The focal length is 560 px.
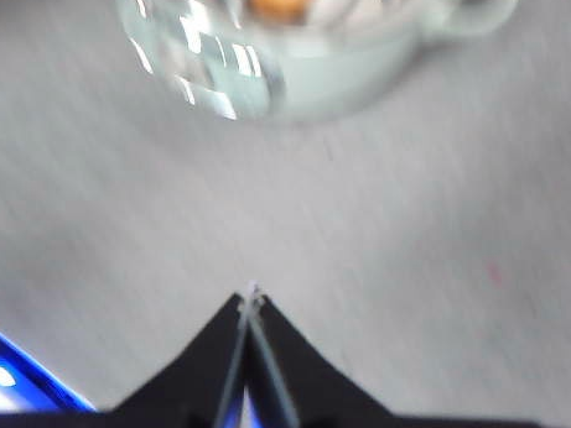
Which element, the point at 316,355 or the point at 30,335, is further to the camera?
the point at 30,335

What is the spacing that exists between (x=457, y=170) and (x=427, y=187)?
2.9cm

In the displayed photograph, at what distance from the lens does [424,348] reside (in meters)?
0.425

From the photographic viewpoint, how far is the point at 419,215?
0.442 metres

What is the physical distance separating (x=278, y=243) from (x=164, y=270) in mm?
88

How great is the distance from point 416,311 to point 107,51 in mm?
314

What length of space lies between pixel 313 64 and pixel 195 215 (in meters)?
0.149

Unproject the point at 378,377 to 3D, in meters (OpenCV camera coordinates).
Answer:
(0.067, 0.120, 0.417)

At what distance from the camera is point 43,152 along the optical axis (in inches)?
16.30

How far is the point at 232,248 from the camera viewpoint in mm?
420

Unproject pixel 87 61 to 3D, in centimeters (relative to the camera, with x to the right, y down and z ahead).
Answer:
(-15.6, -12.1, 43.1)

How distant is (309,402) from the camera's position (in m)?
0.083

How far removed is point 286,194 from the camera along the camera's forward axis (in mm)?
433

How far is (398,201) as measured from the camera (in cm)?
44.2

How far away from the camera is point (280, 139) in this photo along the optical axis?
0.440 metres

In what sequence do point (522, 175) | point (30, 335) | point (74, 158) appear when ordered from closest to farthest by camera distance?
point (30, 335) → point (74, 158) → point (522, 175)

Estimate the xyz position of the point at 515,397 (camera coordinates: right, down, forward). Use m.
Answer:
(0.169, 0.135, 0.427)

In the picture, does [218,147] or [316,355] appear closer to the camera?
[316,355]

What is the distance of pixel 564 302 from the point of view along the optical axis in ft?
1.457

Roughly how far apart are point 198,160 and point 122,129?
0.064 meters

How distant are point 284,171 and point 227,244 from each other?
73 mm

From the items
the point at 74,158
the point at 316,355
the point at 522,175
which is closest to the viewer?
the point at 316,355

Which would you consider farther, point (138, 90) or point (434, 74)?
point (434, 74)
